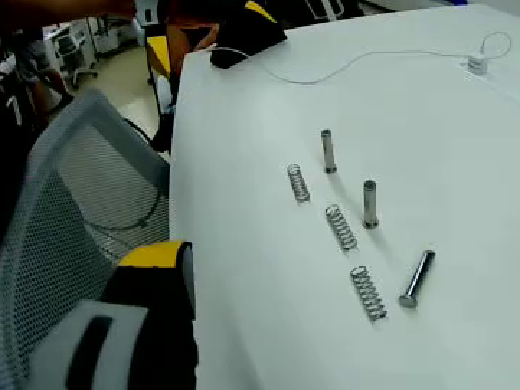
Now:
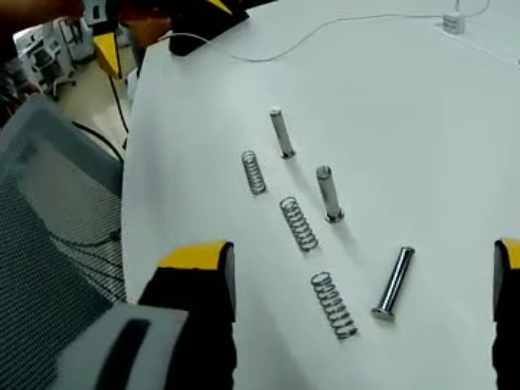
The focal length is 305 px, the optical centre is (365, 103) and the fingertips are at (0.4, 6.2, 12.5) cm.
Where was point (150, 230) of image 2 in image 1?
[199, 226]
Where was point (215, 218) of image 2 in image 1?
[262, 220]
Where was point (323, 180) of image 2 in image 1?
[368, 192]
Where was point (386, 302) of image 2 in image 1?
[410, 293]
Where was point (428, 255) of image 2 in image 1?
[446, 258]
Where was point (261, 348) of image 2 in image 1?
[306, 327]
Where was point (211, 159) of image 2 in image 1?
[257, 168]
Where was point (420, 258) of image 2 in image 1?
[439, 259]
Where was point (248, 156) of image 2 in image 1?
[293, 168]
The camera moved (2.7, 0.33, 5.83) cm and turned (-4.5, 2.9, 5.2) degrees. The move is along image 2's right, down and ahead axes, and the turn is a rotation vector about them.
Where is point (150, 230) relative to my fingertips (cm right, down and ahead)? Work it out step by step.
Same point in image 1: (199, 226)
Lens distortion: too large to triangulate
Estimated depth ~ 22.6 cm
Right of the camera ~ -21.2 cm
Down from the camera ~ 12.6 cm
Offset = (right, down, depth) - fingertips = (-21.2, 12.6, 22.6) - (0.4, 6.2, 12.5) = (-21.6, 6.4, 10.1) cm
Between the fingers? no
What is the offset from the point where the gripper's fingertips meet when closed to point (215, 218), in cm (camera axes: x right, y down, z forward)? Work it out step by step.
Same point in image 1: (262, 220)
Lens distortion: too large to triangulate
Estimated depth ~ 24.5 cm
Right of the camera ~ -14.0 cm
Down from the camera ~ 10.7 cm
Offset = (right, down, depth) - fingertips = (-14.0, 10.7, 24.5) - (0.4, 6.2, 12.5) = (-14.4, 4.5, 12.0) cm
Between the fingers? no
